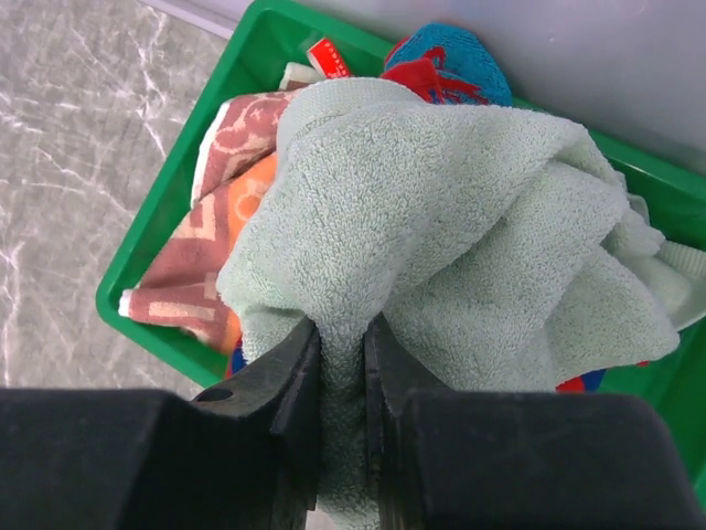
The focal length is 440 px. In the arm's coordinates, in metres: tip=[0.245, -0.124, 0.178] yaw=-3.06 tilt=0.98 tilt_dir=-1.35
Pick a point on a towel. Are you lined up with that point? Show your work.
Towel: at (467, 221)
Going straight down, the gripper lands at: (402, 308)
Error right in the picture: about 0.041 m
Error up in the picture: about 0.030 m
Picture right, in the arm's axes = (cos(yaw), sin(yaw)) = (cos(-3.06), sin(-3.06)) = (-0.997, -0.082)
Picture up, in the arm's axes = (-sin(yaw), cos(yaw)) = (0.082, -0.997)
Move = error right * picture right + error up * picture up = 0.041 * (-0.997, -0.082) + 0.030 * (0.082, -0.997) = (-0.038, -0.033) m
New position = tip + move = (0.245, -0.124) + (-0.038, -0.033) = (0.207, -0.157) m
Distance to move = sqrt((-0.038)^2 + (-0.033)^2) = 0.050 m
Lined up (within 0.02 m)? 0.050 >= 0.02, so no
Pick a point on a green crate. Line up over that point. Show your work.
Green crate: at (276, 33)
Going straight down, the gripper lands at: (402, 308)
Error right in the picture: about -0.083 m
Error up in the picture: about 0.191 m
Picture right, in the arm's axes = (cos(yaw), sin(yaw)) = (cos(-3.06), sin(-3.06)) = (-0.997, -0.082)
Picture up, in the arm's axes = (-sin(yaw), cos(yaw)) = (0.082, -0.997)
Move = error right * picture right + error up * picture up = -0.083 * (-0.997, -0.082) + 0.191 * (0.082, -0.997) = (0.098, -0.184) m
New position = tip + move = (0.245, -0.124) + (0.098, -0.184) = (0.343, -0.308) m
Distance to move = sqrt(0.098^2 + (-0.184)^2) = 0.208 m
Lined up already (within 0.02 m)? 0.208 >= 0.02, so no
